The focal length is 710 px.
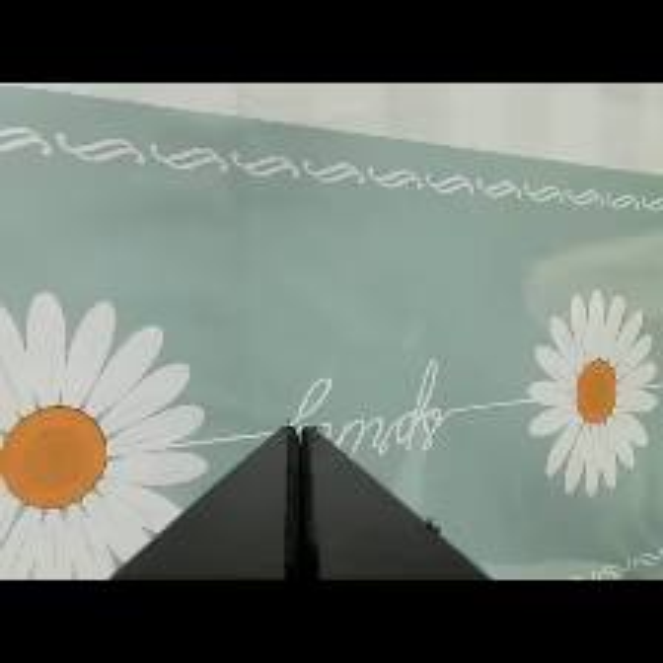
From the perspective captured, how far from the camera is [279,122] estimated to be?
30.6 cm

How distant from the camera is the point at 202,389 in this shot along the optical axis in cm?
29.3

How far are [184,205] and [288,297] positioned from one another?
0.197ft

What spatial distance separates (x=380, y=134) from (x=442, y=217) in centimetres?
5.3

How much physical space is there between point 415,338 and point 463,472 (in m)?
0.078

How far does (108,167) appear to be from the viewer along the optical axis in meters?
0.269

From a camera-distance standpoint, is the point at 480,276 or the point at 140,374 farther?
the point at 480,276

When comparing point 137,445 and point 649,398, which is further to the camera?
point 649,398

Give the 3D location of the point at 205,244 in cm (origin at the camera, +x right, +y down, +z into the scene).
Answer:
(-4.2, -4.0, 29.1)

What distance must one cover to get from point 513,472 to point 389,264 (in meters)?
0.141

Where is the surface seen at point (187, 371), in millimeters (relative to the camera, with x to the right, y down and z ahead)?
(-49, 12, 289)

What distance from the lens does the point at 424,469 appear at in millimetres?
357

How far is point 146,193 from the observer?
27.7cm

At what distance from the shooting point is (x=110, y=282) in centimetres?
27.1

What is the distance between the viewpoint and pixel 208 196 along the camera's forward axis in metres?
0.291

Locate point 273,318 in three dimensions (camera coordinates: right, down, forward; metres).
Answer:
(-0.015, -0.011, 0.309)

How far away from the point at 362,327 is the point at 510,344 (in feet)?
0.325

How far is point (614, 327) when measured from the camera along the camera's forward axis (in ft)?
1.416

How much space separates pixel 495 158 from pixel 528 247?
5.2 centimetres

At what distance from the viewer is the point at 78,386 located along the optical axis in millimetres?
265

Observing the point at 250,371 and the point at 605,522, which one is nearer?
the point at 250,371
